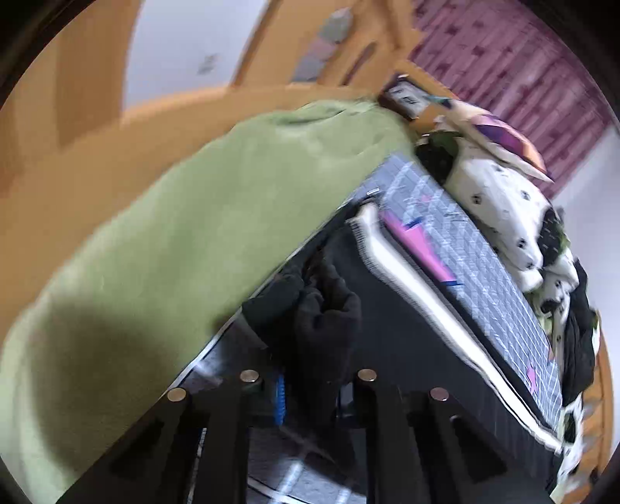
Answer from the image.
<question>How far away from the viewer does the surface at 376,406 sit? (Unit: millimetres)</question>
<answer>62</answer>
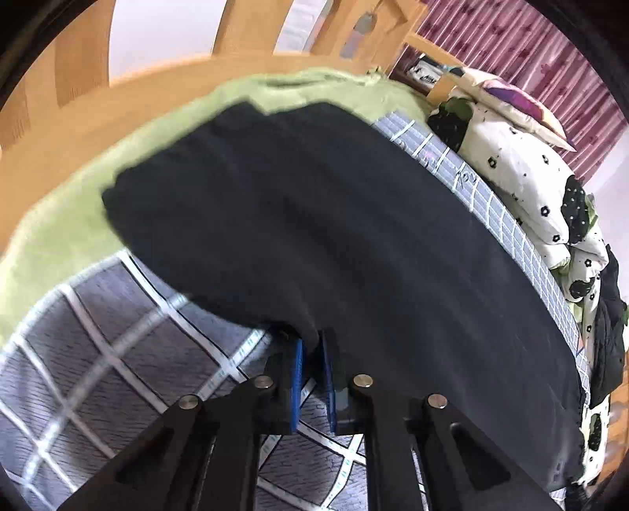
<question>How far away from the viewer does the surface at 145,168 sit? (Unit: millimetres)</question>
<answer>128</answer>
